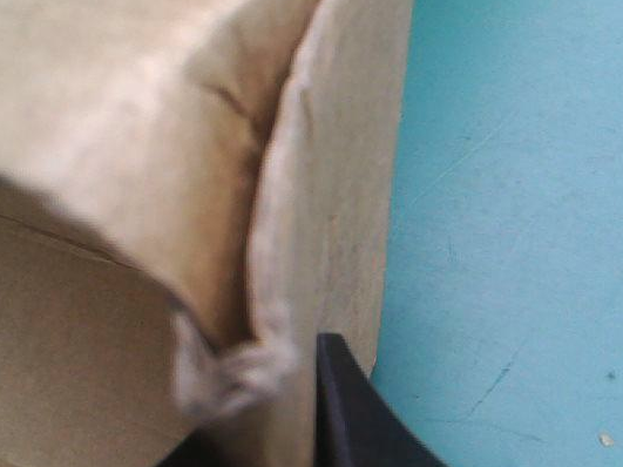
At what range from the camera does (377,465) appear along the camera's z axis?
0.07 meters

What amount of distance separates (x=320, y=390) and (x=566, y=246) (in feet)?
0.61

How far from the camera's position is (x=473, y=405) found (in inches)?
9.16

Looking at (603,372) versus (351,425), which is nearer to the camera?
(351,425)

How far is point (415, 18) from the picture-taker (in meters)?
0.31

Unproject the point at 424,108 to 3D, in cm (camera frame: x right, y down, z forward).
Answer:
(5.5, -6.2, 28.8)

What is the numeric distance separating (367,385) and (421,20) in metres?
0.26

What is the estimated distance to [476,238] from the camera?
10.12 inches

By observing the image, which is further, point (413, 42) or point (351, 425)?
point (413, 42)

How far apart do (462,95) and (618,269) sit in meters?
0.11

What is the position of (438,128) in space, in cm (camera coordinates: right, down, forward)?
(6.1, -5.1, 28.2)

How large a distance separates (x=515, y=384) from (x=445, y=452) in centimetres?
3.8

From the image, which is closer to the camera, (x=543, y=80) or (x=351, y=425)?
(x=351, y=425)

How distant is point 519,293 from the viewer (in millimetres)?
245

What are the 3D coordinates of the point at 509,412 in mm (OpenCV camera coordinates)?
(76, 69, 229)

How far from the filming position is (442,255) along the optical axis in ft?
0.84

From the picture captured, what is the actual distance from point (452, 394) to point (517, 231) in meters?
0.08

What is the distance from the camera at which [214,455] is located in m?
0.08

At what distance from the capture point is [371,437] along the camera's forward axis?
8.2 centimetres

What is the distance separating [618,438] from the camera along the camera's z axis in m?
0.22

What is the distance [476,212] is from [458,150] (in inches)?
1.30
